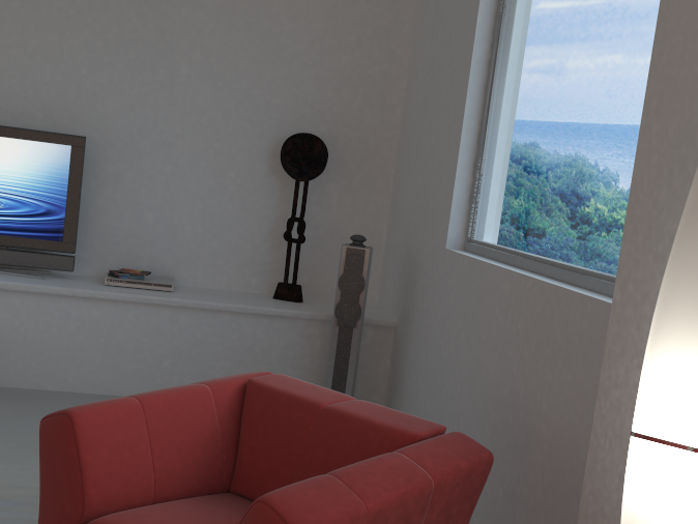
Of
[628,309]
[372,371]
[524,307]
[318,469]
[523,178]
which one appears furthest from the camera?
[372,371]

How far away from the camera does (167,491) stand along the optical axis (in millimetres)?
3021

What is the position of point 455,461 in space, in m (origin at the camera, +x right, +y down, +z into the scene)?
(0.32, 0.61, 2.78)

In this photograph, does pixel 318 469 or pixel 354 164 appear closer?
pixel 318 469

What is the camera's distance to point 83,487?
9.16ft

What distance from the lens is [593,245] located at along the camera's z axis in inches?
140

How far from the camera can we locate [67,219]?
19.3 ft

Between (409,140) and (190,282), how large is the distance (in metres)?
1.78

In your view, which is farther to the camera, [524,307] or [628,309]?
[524,307]

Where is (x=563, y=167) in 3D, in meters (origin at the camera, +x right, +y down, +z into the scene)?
(0.92, -0.40, 3.92)

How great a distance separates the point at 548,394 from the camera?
350 cm

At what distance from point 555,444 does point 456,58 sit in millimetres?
2624

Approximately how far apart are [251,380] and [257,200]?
310cm

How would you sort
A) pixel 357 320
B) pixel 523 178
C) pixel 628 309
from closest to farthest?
1. pixel 628 309
2. pixel 523 178
3. pixel 357 320

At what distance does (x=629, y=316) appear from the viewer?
100 inches

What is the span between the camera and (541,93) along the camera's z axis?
4.27m

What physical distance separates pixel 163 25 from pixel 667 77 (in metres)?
4.30

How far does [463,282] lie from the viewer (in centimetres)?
467

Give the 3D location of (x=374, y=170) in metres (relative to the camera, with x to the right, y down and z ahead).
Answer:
(0.18, -0.64, 6.45)

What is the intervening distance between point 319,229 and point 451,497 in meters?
3.83

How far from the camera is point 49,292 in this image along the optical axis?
18.1 feet

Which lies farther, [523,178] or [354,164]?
[354,164]

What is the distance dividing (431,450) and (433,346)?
2294mm
